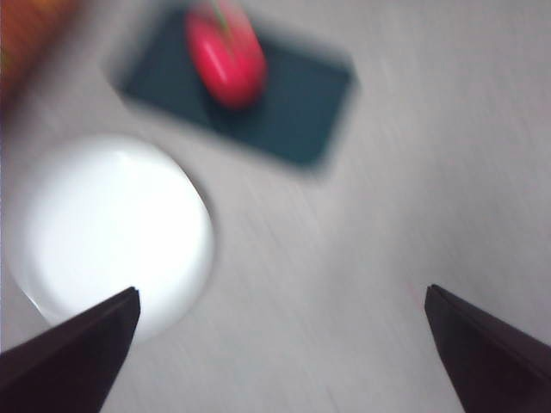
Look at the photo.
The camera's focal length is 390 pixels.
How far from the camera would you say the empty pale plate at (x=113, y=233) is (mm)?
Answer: Somewhere near 401mm.
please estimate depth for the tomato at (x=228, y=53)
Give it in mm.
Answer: It's 404mm away.
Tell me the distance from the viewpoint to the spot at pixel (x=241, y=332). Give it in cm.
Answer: 38.4cm.
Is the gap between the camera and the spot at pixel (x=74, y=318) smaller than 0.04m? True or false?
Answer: false
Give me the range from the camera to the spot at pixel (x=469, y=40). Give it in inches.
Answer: The camera is 21.0in from the spot at pixel (x=469, y=40).
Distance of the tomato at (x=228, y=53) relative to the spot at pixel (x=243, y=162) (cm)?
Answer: About 11.6cm.
